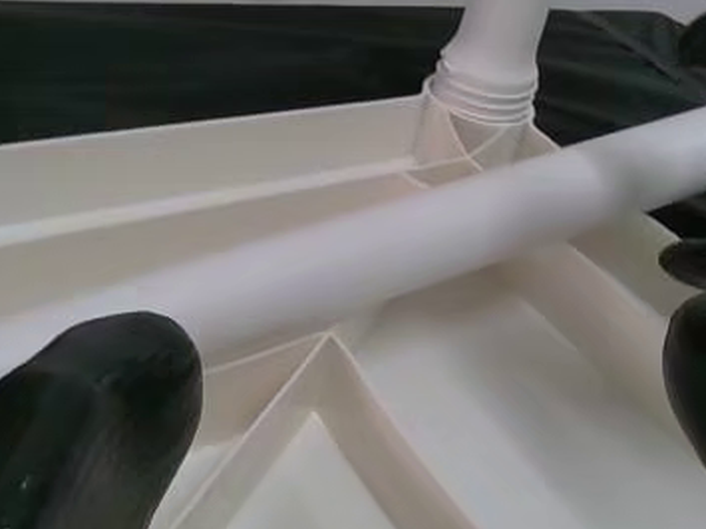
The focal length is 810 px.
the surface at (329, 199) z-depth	332 mm
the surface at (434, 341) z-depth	319 mm
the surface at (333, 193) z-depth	333 mm
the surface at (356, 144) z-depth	345 mm
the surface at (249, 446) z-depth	245 mm
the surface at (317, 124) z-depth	331 mm
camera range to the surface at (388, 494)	250 mm
